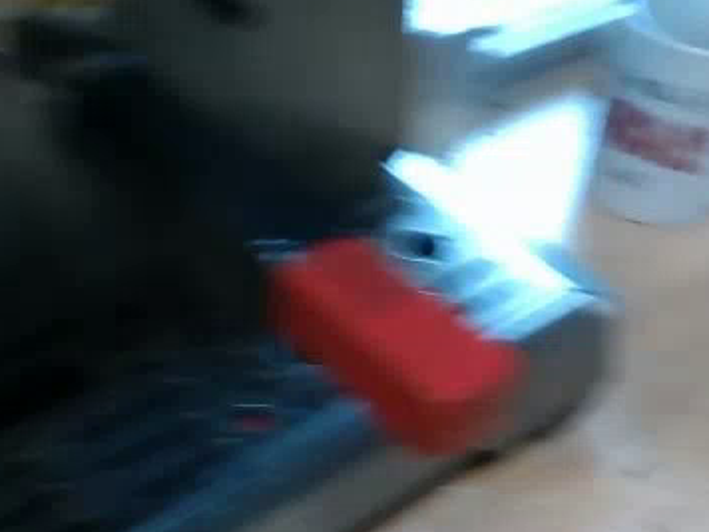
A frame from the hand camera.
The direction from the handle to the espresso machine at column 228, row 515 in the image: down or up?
down
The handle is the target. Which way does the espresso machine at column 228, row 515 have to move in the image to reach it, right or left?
right
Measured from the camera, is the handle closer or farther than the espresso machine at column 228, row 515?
closer
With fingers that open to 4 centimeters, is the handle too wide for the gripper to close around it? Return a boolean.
false
